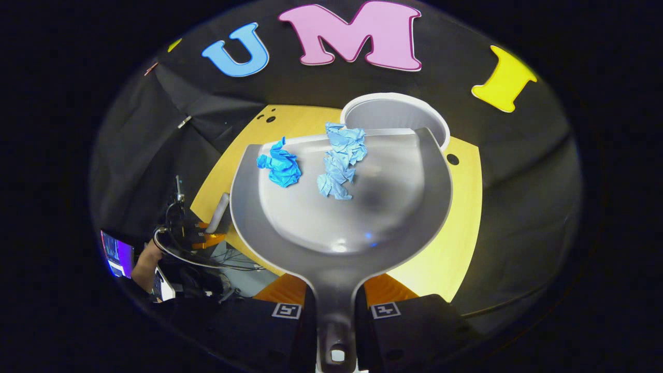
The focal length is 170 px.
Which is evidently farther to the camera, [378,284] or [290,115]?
[290,115]

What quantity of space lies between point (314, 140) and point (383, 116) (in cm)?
27.0

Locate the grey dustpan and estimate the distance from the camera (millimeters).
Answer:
(373, 223), 147 millimeters

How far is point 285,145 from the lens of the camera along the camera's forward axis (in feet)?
0.602

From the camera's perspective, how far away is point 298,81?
1.620 ft

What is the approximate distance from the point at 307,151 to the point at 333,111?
0.597 meters

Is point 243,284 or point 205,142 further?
point 243,284

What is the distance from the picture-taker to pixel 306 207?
0.164m

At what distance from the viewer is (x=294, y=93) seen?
591 mm

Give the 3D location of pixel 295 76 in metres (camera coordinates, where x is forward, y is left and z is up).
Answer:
(0.466, 0.137, 0.478)

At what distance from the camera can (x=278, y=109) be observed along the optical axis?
30.02 inches

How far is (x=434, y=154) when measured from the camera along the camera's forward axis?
0.133m

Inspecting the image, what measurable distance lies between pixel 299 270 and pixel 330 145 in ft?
0.465

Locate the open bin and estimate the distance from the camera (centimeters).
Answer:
(393, 111), 33.4 centimeters

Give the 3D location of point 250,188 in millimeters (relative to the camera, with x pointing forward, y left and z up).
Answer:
(170, 91, 3)

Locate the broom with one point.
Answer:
(220, 211)

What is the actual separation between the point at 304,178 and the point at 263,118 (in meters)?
0.797

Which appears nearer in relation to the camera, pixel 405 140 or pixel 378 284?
pixel 378 284

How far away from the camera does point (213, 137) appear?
89.3 cm

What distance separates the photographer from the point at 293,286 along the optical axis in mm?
95
